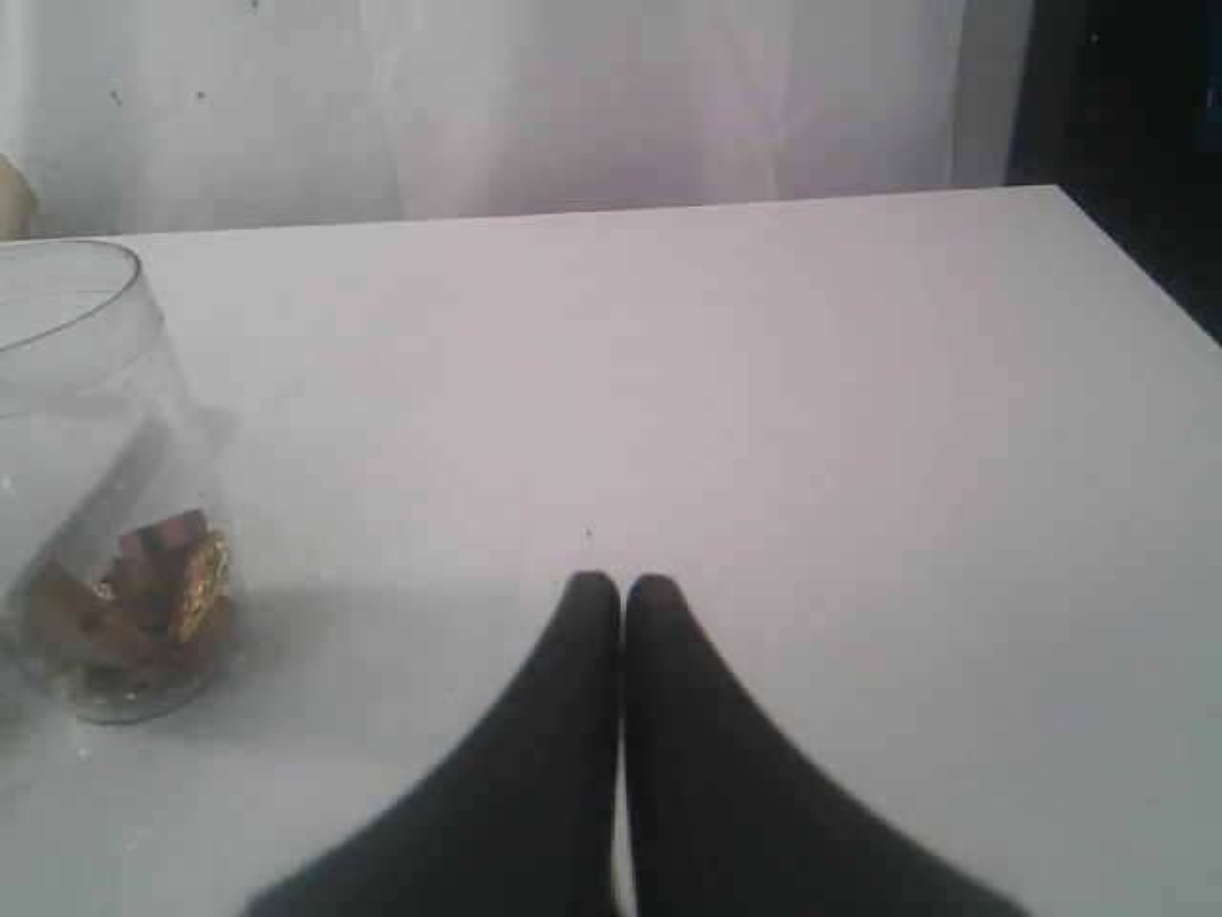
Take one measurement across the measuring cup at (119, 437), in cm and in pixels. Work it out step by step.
Physical span ≈ 13.8 cm
Edge pixels: (119, 245), (119, 723)
Span in pixels = 723 − 245 = 478 px
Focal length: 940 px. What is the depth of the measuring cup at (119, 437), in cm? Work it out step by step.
Depth = focal length × physical span / span in pixels = 940 × 13.8 / 478 = 27.1 cm
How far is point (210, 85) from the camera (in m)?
0.663
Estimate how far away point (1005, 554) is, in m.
0.311
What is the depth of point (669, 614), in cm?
11.2
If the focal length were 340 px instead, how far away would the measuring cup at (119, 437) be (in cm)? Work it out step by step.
Depth = focal length × physical span / span in pixels = 340 × 13.8 / 478 = 9.8 cm
